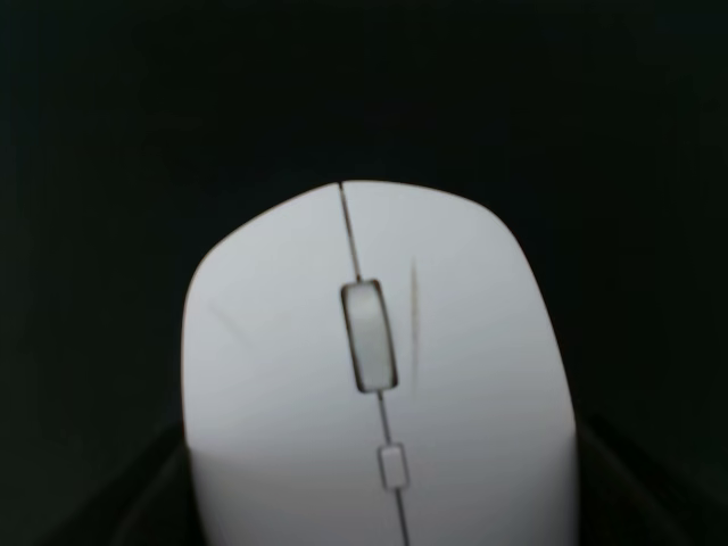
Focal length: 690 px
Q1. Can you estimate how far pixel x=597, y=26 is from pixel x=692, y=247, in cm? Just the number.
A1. 6.0

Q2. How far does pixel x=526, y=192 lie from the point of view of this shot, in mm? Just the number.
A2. 173

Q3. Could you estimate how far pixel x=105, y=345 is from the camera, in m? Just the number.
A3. 0.170

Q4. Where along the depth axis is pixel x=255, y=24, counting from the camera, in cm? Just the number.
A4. 16.7

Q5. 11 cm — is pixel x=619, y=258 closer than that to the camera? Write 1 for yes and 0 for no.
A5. 0

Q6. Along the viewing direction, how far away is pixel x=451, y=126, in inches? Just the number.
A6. 6.7

